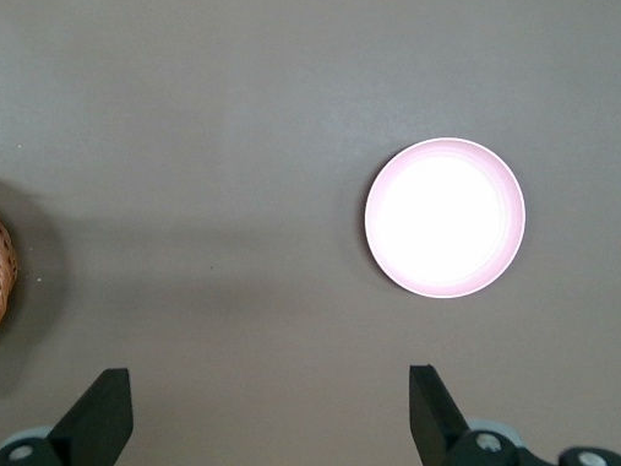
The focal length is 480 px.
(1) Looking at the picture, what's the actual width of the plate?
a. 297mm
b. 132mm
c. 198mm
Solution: c
